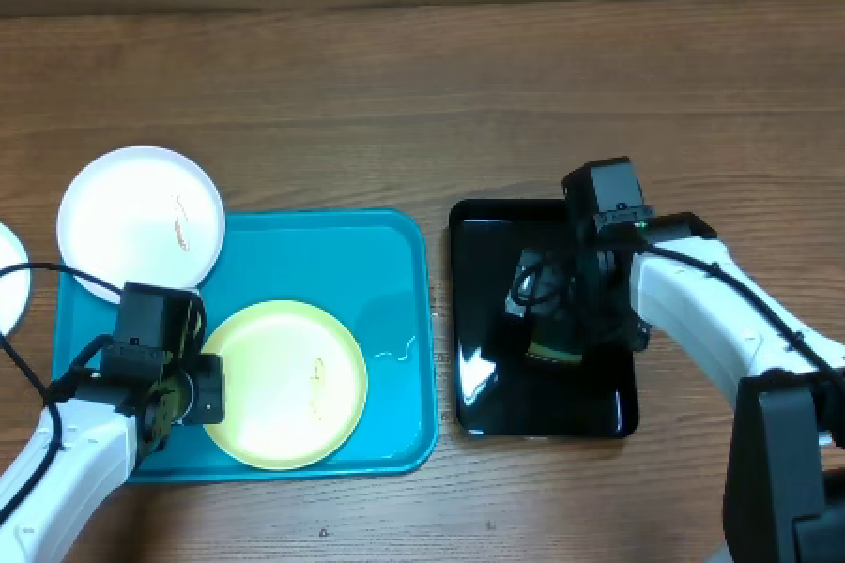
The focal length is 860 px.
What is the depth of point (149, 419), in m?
0.632
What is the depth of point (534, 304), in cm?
82.5
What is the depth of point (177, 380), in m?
0.753
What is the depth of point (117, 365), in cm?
68.4
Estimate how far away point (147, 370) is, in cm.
68.2
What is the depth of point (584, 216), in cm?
74.3
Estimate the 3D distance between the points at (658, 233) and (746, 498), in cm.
22.8
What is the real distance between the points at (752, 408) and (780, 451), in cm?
2.6
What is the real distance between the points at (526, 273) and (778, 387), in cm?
40.2
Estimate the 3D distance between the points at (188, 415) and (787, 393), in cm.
51.2
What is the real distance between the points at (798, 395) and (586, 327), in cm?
36.7
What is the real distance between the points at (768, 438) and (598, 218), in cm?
29.7
